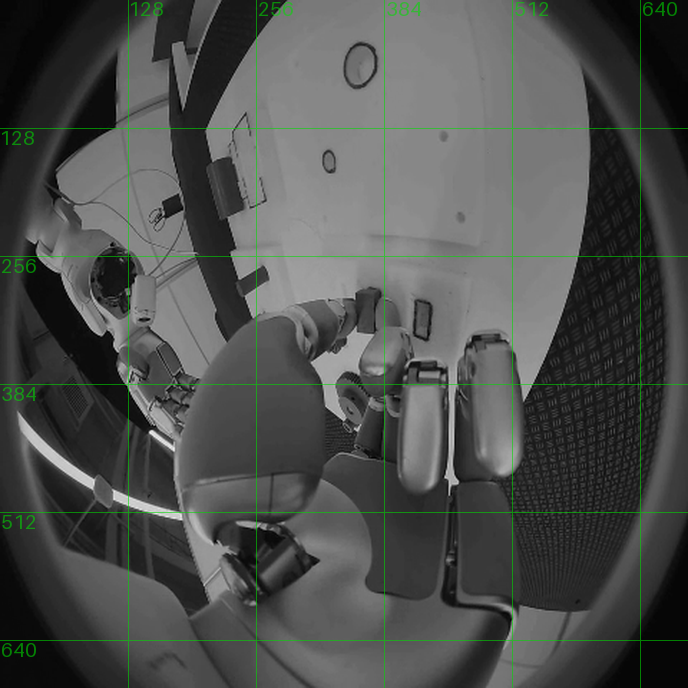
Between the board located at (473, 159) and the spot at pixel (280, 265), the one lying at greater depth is the spot at pixel (280, 265).
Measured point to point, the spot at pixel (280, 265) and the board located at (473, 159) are 183 mm apart.
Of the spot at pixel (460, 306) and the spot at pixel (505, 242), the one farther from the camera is the spot at pixel (460, 306).
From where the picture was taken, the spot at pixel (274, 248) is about 184 mm away.
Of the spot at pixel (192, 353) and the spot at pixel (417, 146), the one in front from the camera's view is the spot at pixel (417, 146).
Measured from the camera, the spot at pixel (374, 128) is 75 mm away.
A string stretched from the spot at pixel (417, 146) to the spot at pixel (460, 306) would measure 70 mm.
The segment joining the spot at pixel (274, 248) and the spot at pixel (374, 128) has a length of 142 mm.
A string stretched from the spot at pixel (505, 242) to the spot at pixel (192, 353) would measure 1972 mm.
